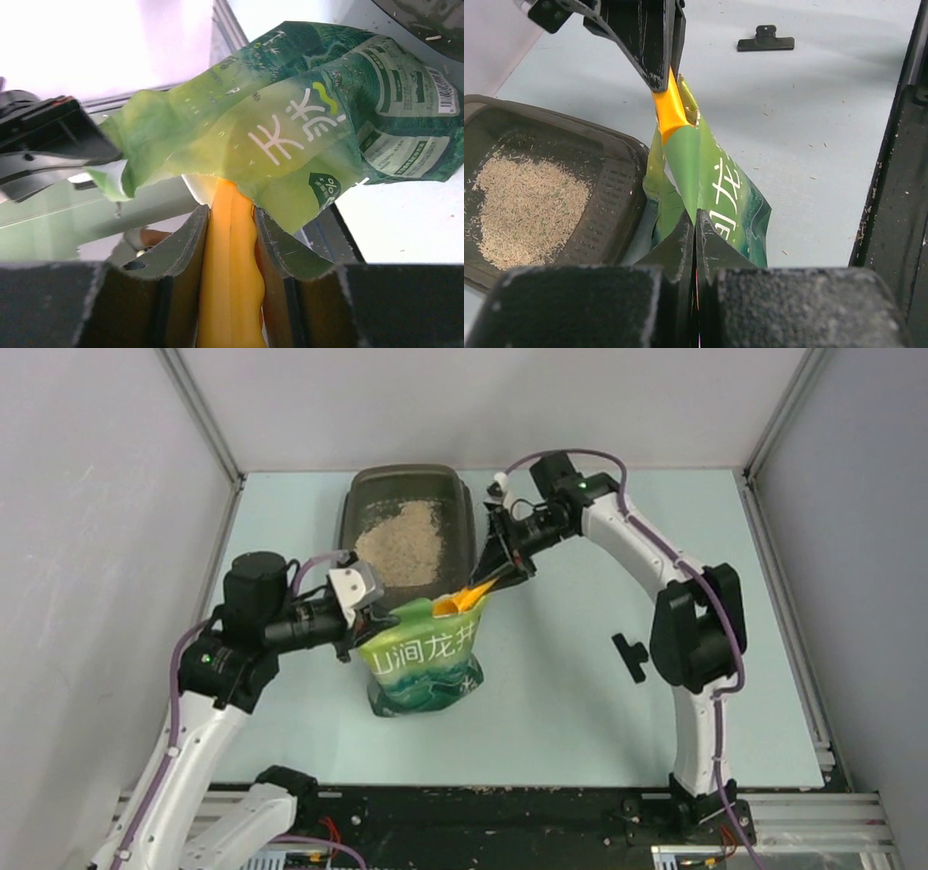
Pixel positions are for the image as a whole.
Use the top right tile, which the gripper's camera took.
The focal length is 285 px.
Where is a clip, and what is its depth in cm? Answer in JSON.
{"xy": [764, 40], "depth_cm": 51.1}
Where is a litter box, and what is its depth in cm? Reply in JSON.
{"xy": [612, 211], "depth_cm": 36.3}
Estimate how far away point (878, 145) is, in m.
0.426
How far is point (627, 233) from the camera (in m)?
0.363
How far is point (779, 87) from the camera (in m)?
0.484
